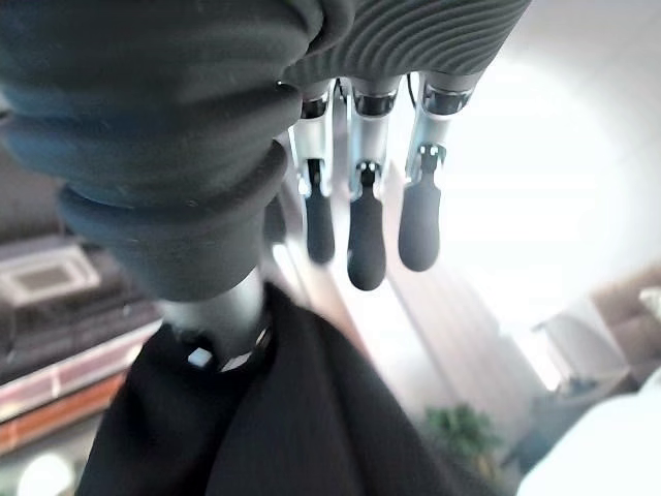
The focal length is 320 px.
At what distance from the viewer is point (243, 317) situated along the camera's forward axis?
0.115 metres

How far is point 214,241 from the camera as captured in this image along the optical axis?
75mm

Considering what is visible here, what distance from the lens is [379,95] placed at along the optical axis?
11.8 centimetres

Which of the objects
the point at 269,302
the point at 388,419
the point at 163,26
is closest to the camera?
the point at 163,26

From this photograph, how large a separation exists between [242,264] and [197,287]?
0.015 metres

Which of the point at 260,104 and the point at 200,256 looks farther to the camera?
the point at 200,256

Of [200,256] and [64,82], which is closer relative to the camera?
[64,82]

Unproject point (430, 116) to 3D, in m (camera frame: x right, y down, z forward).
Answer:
(0.043, -0.056, 0.123)

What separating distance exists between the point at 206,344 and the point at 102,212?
0.064m

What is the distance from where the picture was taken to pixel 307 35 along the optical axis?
0.055 meters

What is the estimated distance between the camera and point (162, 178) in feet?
0.196

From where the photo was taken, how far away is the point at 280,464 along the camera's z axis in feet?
0.295

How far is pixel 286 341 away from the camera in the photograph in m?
0.117

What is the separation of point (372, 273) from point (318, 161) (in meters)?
0.056

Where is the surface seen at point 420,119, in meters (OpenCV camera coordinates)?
(0.042, -0.057, 0.128)

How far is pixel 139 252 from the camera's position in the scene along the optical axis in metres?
0.076

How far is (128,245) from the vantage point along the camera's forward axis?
0.073m

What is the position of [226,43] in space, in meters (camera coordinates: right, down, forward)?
(-0.013, -0.032, 0.048)

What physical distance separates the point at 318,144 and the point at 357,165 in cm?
2.0

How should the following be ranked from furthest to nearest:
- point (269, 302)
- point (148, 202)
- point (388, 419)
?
point (269, 302) → point (388, 419) → point (148, 202)

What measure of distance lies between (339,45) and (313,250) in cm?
10.2

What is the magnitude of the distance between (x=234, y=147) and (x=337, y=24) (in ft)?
0.097

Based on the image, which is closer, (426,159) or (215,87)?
(215,87)
